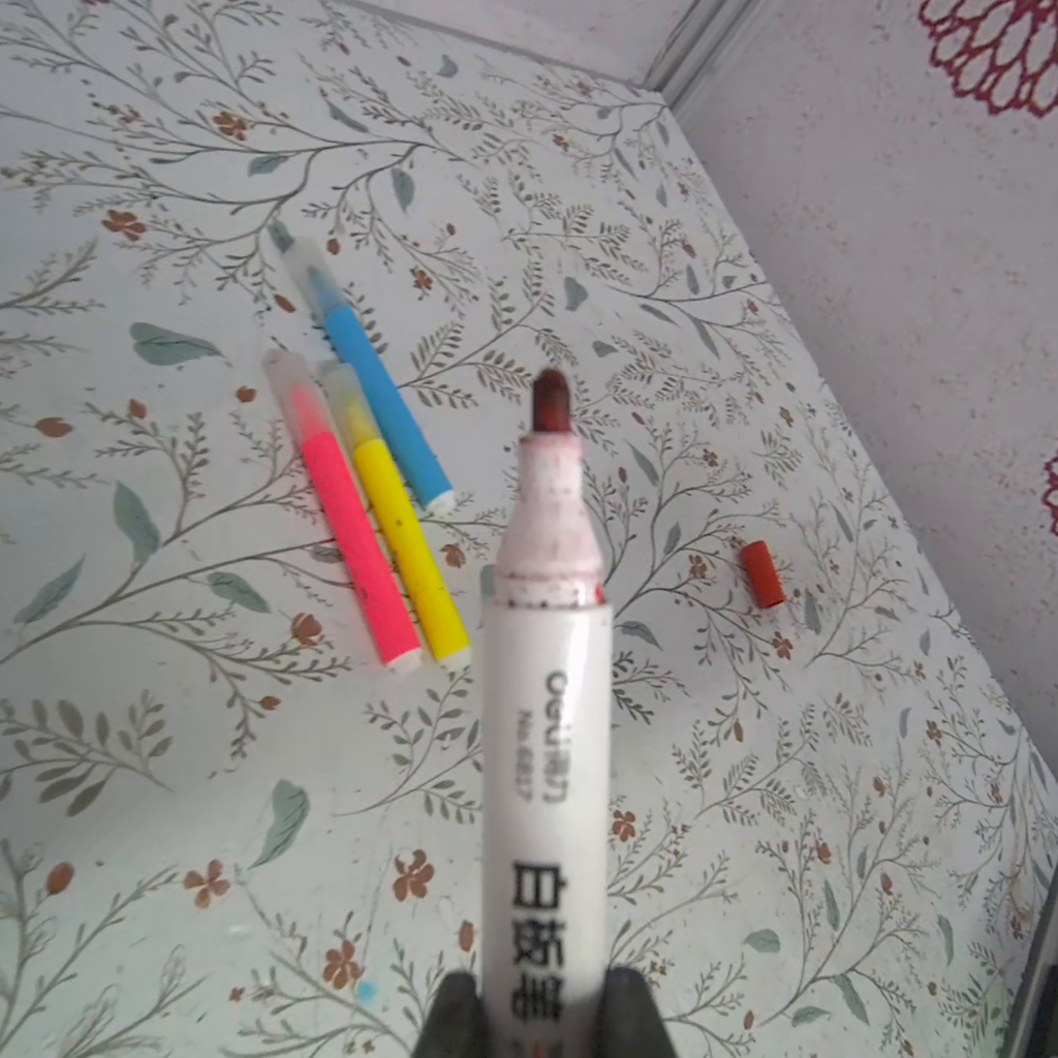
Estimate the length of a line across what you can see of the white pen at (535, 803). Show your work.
Real size ≈ 1.5 cm
Opposite edges: (484, 803), (610, 804)
Size in pixels = sqrt((610 - 484)^2 + (804 - 803)^2) = 126 px
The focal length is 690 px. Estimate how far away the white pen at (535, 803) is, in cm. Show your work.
Distance = focal length * real size / size in pixels = 690 * 1.5 / 126 = 8.2 cm
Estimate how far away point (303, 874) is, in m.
0.232
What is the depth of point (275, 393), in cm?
29.0
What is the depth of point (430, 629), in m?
0.286
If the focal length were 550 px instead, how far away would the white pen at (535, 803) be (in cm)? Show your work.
Distance = focal length * real size / size in pixels = 550 * 1.5 / 126 = 6.5 cm
